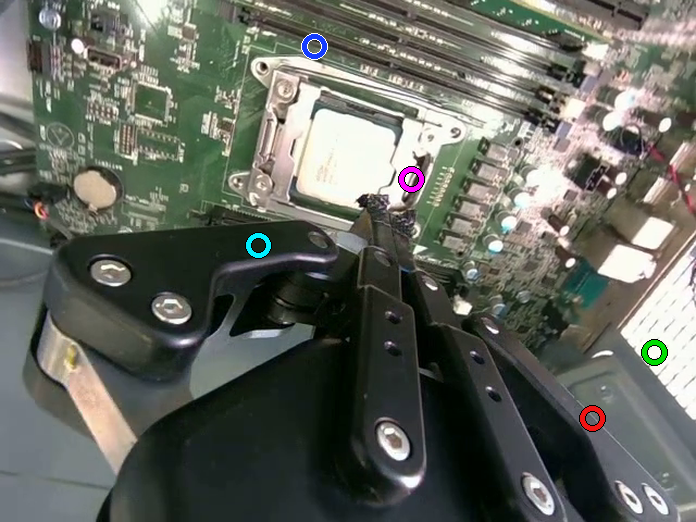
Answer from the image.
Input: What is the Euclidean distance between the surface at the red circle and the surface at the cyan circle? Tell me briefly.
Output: Best guess: 3.3 in.
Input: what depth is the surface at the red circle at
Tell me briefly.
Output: Roughly 3.8 in.
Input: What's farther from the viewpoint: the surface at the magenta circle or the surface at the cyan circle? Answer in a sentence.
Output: The more distant is the surface at the magenta circle.
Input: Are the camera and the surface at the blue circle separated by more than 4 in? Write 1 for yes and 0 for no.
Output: 1
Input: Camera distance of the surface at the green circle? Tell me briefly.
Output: 8.0 in from the camera.
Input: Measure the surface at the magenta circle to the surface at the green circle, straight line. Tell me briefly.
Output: Just about 5.6 in.
